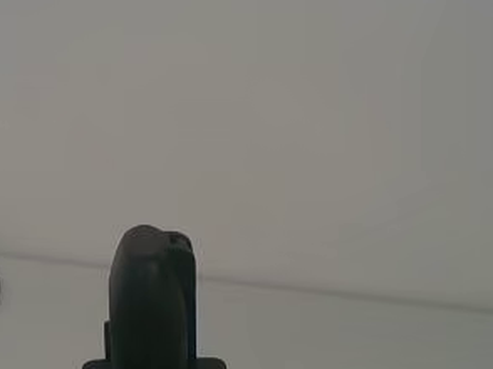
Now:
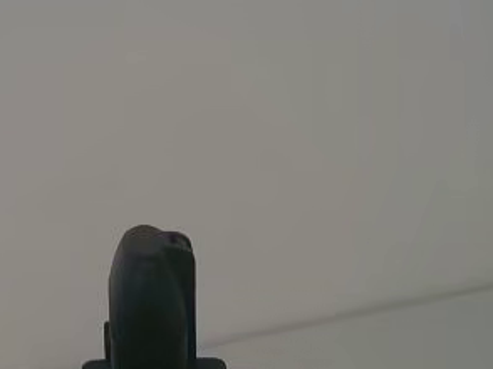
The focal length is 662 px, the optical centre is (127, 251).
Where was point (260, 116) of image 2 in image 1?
[237, 70]
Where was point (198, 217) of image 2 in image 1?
[143, 142]
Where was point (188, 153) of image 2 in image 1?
[159, 78]
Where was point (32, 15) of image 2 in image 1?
out of view
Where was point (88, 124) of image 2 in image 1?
[77, 12]
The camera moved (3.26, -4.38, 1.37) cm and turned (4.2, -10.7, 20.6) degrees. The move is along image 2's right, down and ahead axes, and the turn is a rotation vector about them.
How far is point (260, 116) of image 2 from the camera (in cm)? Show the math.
Same point in image 1: (237, 70)
Lens distortion: small
With the camera's turn undone = (237, 70) rotated by (-4.2, 10.7, -20.6) degrees = (298, 64)
Parallax in y = 64 - 116 = -52 px
Pixels from centre = 64 - 251 = -187 px
Depth = (focal length * move down - pixels from centre * move ahead) / parallax = (662 * (-4.38) - (-187) * 1.37) / (-52) = (-2899.56 - (-256.19)) / (-52) = -2643.37 / (-52) = 50.8 cm
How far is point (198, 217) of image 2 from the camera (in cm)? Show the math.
Same point in image 1: (143, 142)
Lens distortion: small
With the camera's turn undone = (143, 142) rotated by (-4.2, 10.7, -20.6) degrees = (234, 168)
Parallax in y = 168 - 217 = -49 px
Pixels from centre = 168 - 251 = -83 px
Depth = (focal length * move down - pixels from centre * move ahead) / parallax = (662 * (-4.38) - (-83) * 1.37) / (-49) = (-2899.56 - (-113.71)) / (-49) = -2785.85 / (-49) = 56.9 cm
